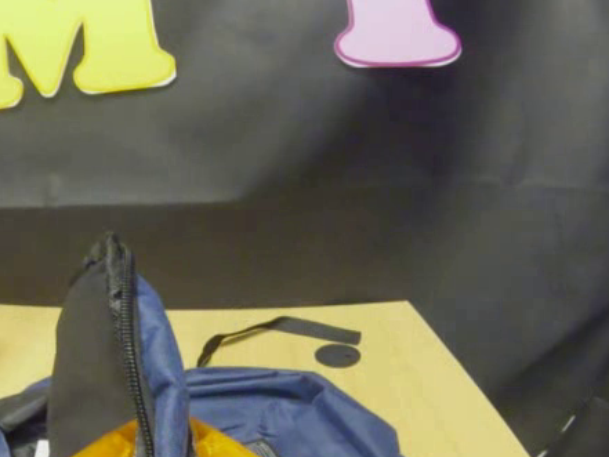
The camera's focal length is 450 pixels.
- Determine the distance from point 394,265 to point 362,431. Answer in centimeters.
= 36.8
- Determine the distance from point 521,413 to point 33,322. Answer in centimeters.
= 82.9
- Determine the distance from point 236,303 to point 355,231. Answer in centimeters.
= 20.9
